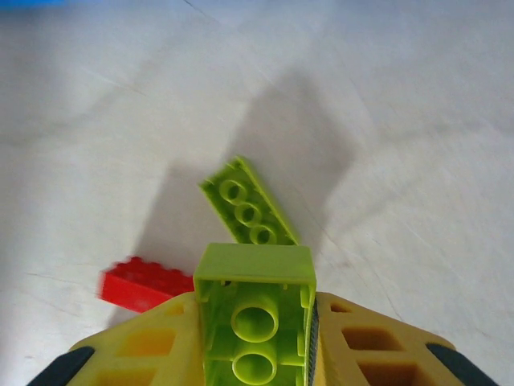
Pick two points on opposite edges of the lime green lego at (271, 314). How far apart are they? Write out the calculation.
True span: about 2.8 cm
Opposite edges: (200, 314), (312, 314)
Span in the image = 312 - 200 = 112 px
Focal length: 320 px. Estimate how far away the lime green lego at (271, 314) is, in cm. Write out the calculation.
Depth = focal length * true span / span in the image = 320 * 2.8 / 112 = 8.0 cm
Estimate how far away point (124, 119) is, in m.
0.225
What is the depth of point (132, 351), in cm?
6.7
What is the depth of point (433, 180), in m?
0.186
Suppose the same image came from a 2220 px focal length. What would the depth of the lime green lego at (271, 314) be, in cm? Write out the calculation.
Depth = focal length * true span / span in the image = 2220 * 2.8 / 112 = 55.5 cm
